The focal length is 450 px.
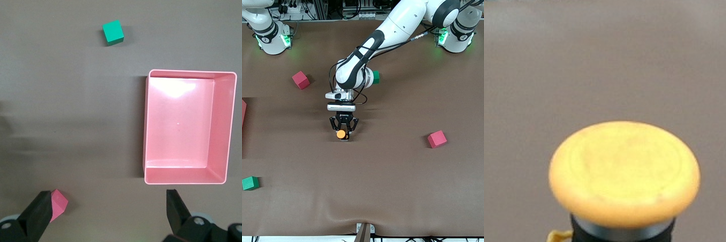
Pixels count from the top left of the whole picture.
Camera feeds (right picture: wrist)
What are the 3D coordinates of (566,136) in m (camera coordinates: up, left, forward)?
(-0.011, 0.025, 0.302)

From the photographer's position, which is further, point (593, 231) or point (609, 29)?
point (609, 29)

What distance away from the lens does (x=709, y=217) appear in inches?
9.10

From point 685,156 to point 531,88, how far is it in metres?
0.259

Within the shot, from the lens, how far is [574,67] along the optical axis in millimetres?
378

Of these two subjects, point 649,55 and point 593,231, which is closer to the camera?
point 593,231

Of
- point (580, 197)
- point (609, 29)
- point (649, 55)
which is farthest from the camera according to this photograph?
point (609, 29)

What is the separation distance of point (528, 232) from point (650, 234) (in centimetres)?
14.3

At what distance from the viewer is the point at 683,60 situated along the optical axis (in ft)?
1.212

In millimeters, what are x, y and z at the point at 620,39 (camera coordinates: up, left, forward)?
(73, -15, 409)

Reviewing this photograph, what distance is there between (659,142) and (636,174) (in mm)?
14

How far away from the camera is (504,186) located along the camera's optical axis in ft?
0.885

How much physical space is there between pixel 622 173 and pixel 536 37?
1.123 ft

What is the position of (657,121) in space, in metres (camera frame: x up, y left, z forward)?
(-0.001, -0.036, 0.305)

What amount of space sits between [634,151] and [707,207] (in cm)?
13.8

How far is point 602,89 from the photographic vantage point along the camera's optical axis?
13.60 inches

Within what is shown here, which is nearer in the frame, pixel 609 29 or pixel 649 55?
pixel 649 55

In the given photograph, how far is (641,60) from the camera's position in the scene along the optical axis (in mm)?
376

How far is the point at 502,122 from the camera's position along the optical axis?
323 millimetres

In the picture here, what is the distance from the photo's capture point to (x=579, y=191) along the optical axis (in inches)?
4.04

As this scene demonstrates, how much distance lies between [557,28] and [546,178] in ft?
0.692

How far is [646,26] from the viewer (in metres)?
0.429

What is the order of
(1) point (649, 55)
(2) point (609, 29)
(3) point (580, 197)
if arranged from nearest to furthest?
(3) point (580, 197), (1) point (649, 55), (2) point (609, 29)
